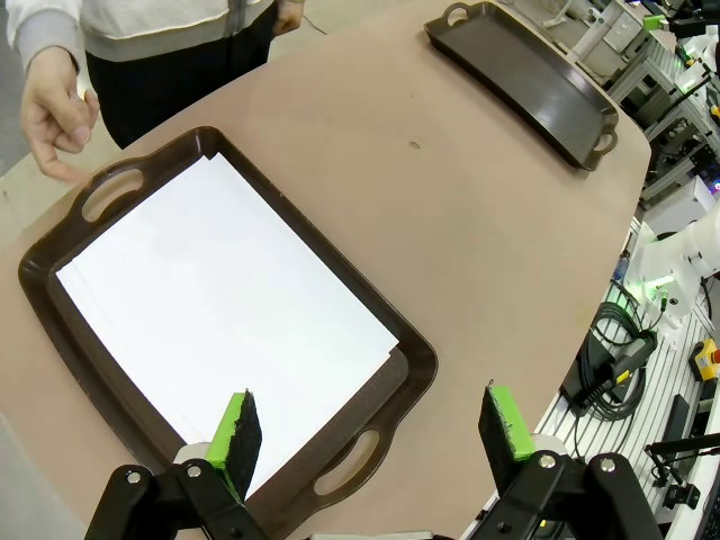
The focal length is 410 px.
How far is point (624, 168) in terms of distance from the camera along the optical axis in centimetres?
68.0

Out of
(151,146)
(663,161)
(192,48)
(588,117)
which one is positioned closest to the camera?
(151,146)

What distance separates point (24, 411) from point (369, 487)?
1.215 ft

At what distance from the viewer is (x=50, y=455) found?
0.292 m

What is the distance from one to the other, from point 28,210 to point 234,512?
5.470ft

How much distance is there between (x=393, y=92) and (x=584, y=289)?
1.330 ft

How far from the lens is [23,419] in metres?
0.296

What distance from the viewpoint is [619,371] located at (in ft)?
2.020

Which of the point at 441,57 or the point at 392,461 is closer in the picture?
the point at 392,461

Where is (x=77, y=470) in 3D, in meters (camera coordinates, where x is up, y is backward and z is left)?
(-0.194, -0.295, 0.275)

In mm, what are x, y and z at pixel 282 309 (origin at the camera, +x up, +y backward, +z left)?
(-38, -407, 77)

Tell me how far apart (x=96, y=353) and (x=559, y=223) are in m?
0.627

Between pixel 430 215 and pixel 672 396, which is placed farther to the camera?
pixel 672 396

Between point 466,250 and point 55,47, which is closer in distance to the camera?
point 55,47

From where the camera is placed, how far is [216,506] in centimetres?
7.6

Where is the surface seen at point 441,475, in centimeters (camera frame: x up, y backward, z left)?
(-21.6, -39.0, -8.9)

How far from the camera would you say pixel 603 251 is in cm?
57.2

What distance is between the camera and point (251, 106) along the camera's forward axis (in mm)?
491

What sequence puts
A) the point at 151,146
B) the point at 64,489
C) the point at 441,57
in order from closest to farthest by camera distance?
1. the point at 64,489
2. the point at 151,146
3. the point at 441,57

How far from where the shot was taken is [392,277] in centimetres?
45.6

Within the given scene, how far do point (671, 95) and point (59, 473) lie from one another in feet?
8.389

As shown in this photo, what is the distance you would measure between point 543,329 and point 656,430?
50.3 cm

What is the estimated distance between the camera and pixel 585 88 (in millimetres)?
712
